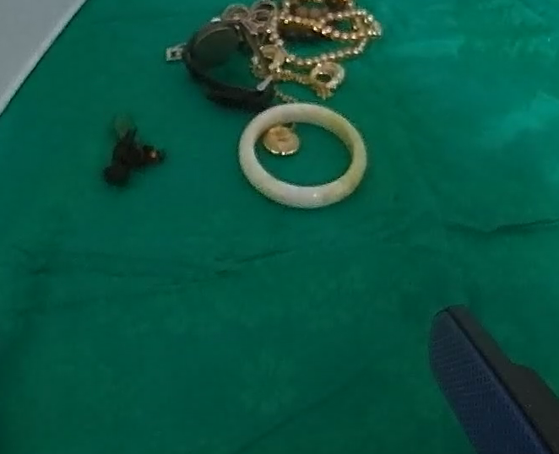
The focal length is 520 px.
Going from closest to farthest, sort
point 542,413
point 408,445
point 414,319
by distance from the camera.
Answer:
point 542,413, point 408,445, point 414,319

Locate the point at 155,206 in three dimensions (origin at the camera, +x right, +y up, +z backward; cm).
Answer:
(-6.8, 1.1, -28.3)

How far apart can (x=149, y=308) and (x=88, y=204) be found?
7.4cm

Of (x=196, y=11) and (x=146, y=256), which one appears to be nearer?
(x=146, y=256)

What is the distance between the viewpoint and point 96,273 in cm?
25.5

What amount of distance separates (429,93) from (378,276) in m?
0.162

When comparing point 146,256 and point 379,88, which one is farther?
point 379,88

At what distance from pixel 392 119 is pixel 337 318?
6.05 inches

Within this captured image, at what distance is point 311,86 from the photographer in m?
0.353

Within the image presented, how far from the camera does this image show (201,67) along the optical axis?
0.335 metres

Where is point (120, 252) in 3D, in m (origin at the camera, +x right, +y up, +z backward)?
(-0.083, -0.014, -0.264)

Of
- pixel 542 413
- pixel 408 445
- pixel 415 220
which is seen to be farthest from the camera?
pixel 415 220

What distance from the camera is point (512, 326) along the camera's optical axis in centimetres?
26.3

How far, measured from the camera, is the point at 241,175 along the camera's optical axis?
301mm

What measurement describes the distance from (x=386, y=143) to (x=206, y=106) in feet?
0.394

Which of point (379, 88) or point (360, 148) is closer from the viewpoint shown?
point (360, 148)

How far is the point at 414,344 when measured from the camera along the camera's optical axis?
0.831ft

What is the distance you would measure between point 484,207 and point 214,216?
165 millimetres

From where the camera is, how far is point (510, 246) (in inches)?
11.50

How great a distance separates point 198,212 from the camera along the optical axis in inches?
11.18

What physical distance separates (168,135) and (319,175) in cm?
9.6

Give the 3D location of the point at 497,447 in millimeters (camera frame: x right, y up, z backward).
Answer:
(39, -40, -81)

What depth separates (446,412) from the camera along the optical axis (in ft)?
0.770
